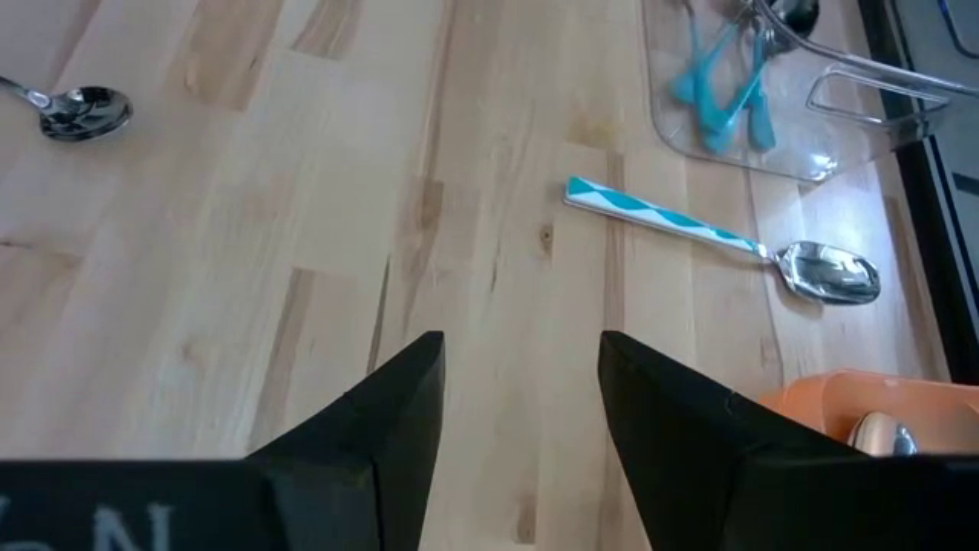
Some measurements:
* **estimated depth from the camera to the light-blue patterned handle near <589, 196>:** 28.3cm
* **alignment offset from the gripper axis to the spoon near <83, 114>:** 20.3cm to the left, then 4.3cm up
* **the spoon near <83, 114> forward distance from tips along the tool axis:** 14.9cm
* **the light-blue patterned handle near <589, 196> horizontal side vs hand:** Right
